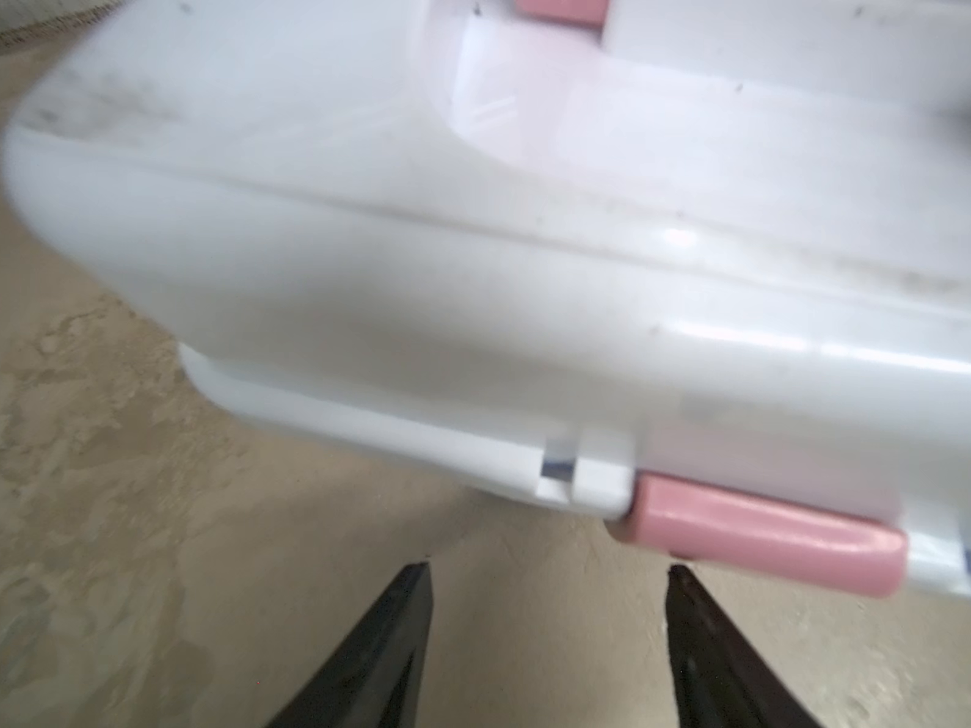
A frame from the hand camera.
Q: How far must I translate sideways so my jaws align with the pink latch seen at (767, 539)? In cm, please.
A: About 4.2 centimeters right, I think.
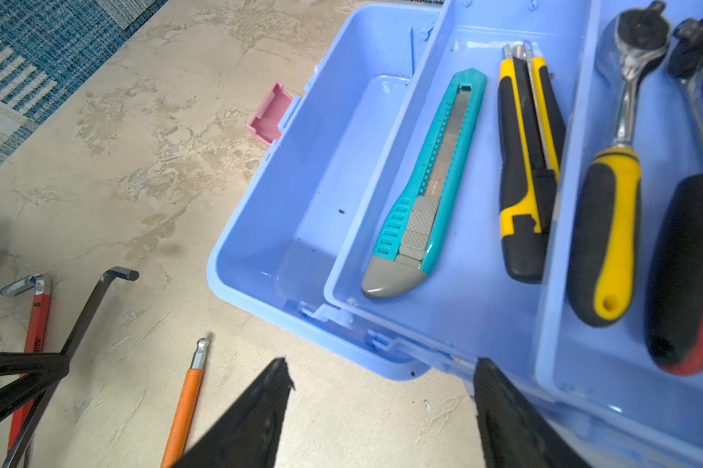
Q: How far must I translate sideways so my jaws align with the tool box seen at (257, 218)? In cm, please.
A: About 8.9 centimeters left, I think.
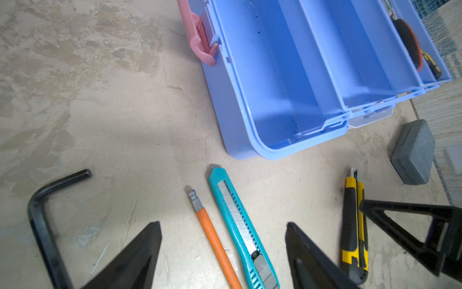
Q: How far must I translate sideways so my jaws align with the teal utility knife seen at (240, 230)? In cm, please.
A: About 2.2 centimeters right, I think.
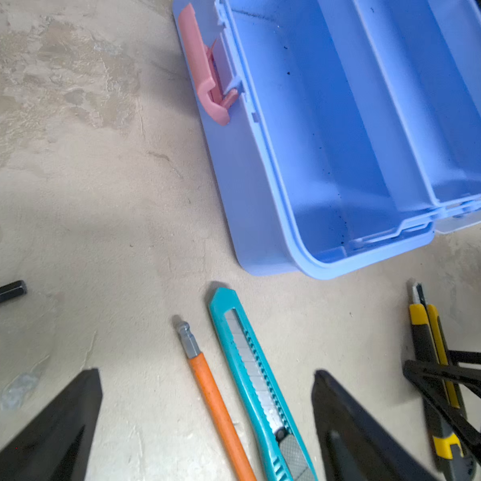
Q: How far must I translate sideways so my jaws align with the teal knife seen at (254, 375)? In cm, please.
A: About 3.7 centimeters right, I think.
